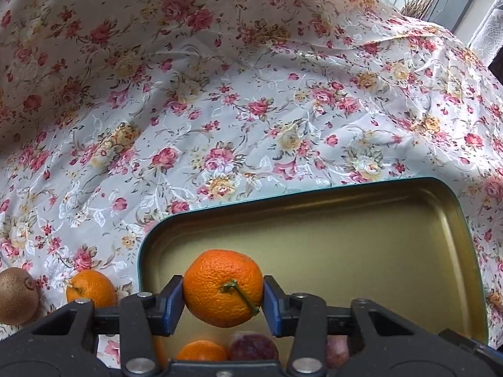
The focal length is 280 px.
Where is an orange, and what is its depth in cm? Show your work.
Pixel: (223, 281)
Edges: (217, 326), (228, 250)
Size in pixels = sqrt((228 - 217)**2 + (326 - 250)**2) = 77 px
Real size ~ 3.8 cm
Depth = focal length * real size / size in pixels = 280 * 3.8 / 77 = 13.8 cm
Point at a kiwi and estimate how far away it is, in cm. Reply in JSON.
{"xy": [13, 296], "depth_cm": 18.5}
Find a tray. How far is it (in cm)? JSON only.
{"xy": [394, 243], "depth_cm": 23.2}
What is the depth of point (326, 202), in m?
0.24
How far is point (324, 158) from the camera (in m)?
0.26
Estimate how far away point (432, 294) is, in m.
0.21
